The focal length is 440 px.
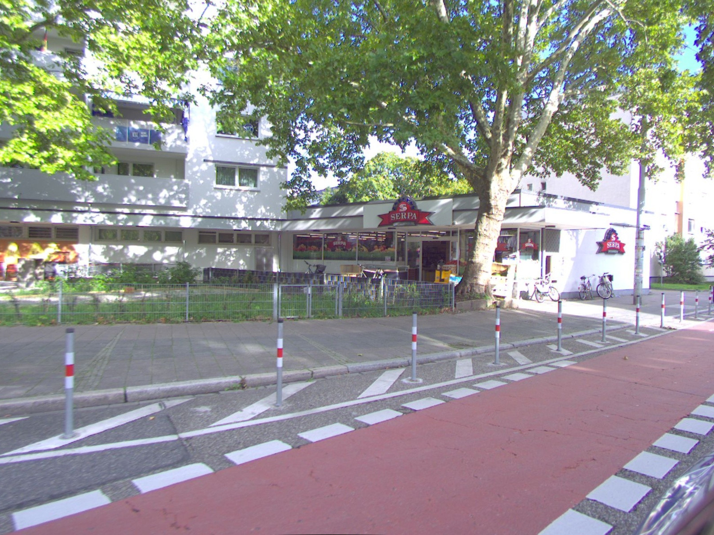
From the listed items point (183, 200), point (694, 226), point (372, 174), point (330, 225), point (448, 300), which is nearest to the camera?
point (448, 300)

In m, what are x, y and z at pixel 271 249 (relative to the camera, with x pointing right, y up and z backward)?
(-4.74, 0.94, -24.16)

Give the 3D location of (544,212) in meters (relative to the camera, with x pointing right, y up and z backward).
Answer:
(6.52, 1.84, -15.80)

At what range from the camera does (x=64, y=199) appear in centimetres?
2089

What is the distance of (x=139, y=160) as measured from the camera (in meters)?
23.4

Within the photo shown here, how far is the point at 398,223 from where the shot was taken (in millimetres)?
18868

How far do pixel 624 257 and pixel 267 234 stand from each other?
1881cm

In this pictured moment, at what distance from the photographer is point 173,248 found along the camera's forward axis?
23045 millimetres

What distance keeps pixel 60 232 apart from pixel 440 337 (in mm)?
23258

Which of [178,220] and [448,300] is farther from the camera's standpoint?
[178,220]

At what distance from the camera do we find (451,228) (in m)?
21.0

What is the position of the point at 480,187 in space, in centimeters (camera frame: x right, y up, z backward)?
(410, 255, -1496)

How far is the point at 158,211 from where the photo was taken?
22.8 m

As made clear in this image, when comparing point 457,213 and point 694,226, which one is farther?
point 694,226

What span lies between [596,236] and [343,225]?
12.0 m

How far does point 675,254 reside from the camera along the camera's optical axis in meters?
36.8

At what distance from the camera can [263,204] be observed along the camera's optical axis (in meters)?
24.7

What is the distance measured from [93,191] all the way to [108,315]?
48.7 feet

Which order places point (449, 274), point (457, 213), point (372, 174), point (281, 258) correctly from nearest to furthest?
1. point (457, 213)
2. point (449, 274)
3. point (281, 258)
4. point (372, 174)

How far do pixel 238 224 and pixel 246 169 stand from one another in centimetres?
418

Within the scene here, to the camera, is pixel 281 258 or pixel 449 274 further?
pixel 281 258

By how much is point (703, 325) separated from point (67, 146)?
17.9 m

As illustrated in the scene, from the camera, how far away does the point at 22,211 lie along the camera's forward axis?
19.1 metres
